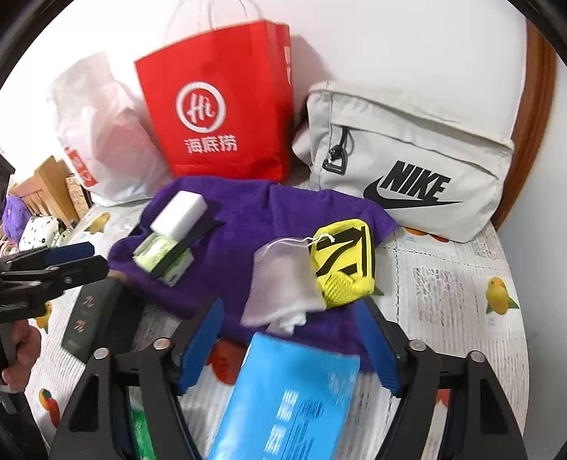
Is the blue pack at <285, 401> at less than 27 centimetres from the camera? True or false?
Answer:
True
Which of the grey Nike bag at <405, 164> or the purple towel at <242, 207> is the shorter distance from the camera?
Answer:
The grey Nike bag
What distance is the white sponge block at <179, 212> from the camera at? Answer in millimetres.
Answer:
Approx. 306 millimetres
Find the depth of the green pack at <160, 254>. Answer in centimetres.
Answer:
Approx. 26.4 centimetres
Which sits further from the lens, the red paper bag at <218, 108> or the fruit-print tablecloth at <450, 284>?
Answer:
The red paper bag
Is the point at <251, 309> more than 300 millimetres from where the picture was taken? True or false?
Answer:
False
